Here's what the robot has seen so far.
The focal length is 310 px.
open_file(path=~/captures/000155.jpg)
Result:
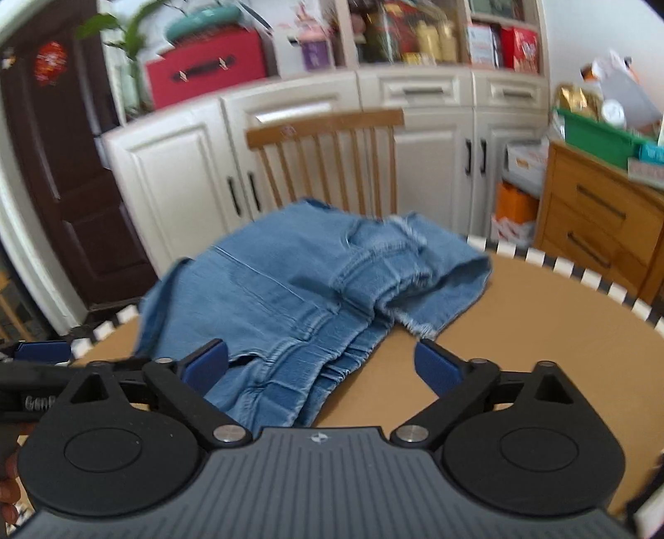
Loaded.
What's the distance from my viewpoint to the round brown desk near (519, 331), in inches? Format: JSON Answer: {"value_in": 10.5}
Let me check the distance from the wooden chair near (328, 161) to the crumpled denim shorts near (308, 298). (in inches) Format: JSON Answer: {"value_in": 26.0}
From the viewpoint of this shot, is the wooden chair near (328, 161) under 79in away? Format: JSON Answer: {"value": true}
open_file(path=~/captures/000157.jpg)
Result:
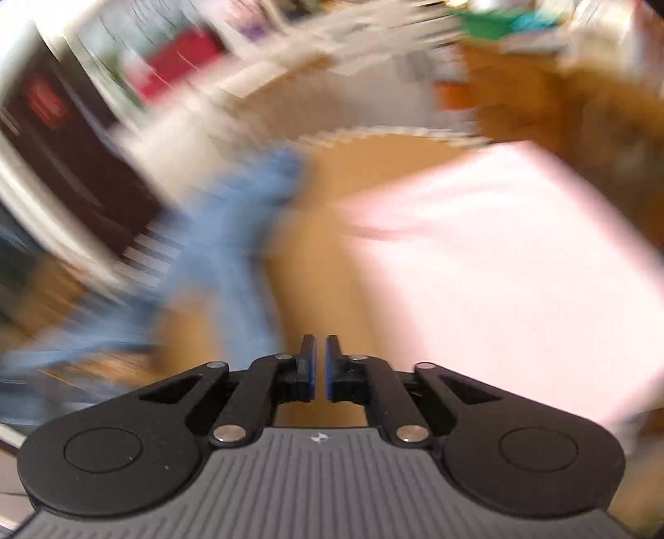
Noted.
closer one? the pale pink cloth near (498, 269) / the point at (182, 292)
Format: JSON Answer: {"value": "pale pink cloth near (498, 269)"}
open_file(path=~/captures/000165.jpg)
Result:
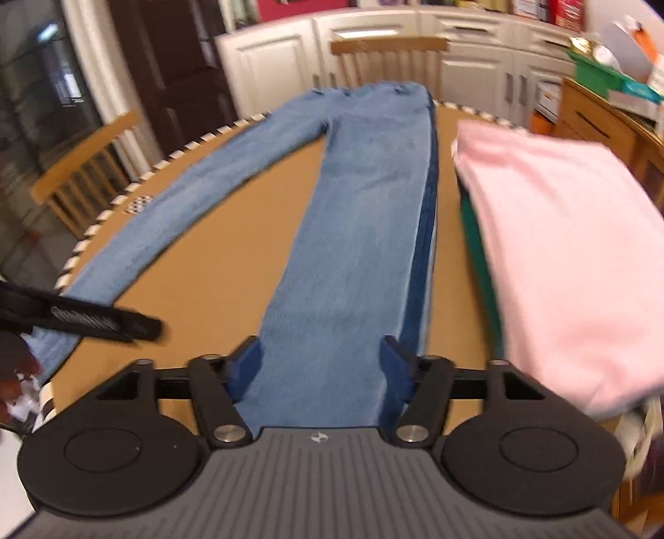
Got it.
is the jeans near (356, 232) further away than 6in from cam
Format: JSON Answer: {"value": true}
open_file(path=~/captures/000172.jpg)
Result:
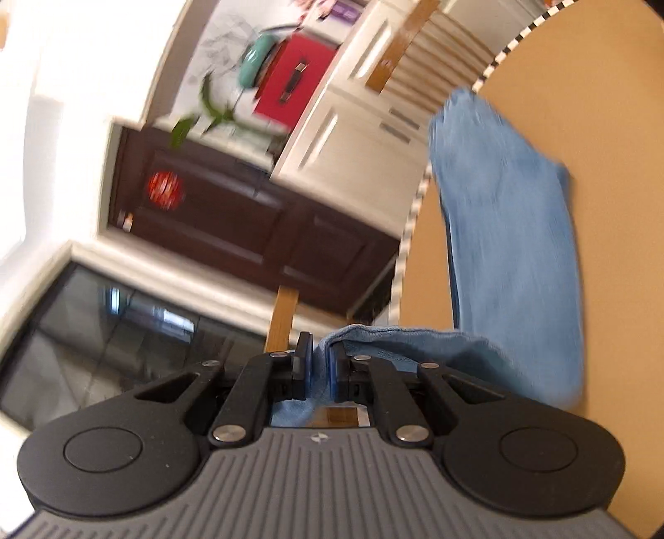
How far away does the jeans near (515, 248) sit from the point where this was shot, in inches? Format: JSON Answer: {"value_in": 11.6}
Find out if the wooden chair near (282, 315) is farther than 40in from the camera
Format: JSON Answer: {"value": false}
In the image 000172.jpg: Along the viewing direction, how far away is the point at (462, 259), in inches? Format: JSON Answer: {"value_in": 14.8}
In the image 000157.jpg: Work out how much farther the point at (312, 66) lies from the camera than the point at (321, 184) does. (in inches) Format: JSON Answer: {"value_in": 18.9}
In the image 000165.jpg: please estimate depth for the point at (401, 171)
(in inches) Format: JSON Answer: {"value_in": 15.0}
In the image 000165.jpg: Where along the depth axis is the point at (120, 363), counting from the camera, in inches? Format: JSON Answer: {"value_in": 10.6}
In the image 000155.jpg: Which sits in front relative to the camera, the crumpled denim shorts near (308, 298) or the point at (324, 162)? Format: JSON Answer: {"value": "crumpled denim shorts near (308, 298)"}
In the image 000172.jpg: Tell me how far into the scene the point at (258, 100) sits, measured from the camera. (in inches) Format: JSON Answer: {"value_in": 41.8}
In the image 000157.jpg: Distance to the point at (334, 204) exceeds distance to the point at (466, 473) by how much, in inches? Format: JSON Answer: {"value_in": 16.8}
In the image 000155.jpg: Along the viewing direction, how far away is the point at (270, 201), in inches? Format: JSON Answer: {"value_in": 37.6}
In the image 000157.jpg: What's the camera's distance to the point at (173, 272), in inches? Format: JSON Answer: {"value_in": 21.3}
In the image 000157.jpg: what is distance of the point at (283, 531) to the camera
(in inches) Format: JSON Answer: {"value_in": 1.4}
